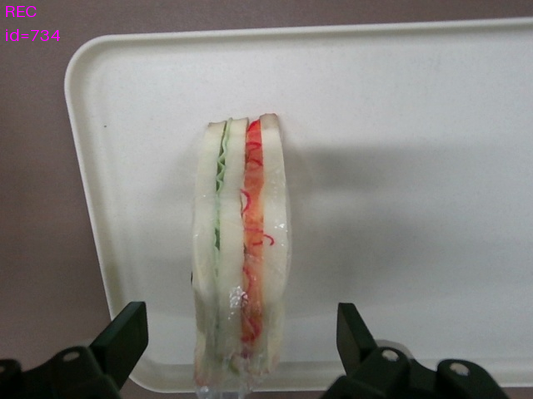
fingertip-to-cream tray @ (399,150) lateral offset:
10.0cm to the right
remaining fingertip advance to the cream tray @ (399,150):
6.7cm
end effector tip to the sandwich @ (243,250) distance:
3.1cm
